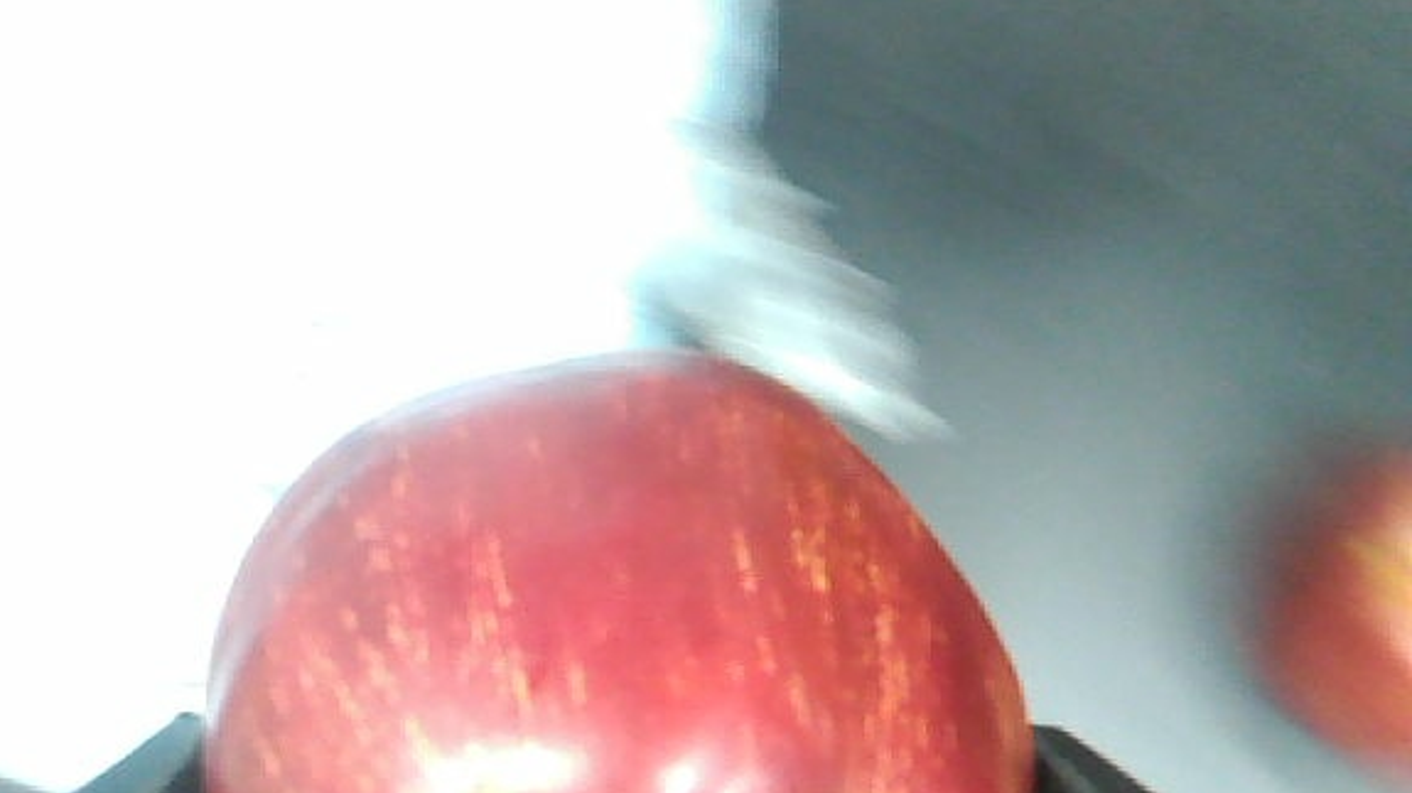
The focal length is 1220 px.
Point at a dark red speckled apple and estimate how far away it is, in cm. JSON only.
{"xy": [620, 664], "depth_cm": 8.6}
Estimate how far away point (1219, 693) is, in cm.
32.8
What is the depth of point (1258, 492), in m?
0.336
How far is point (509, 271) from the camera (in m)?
0.248
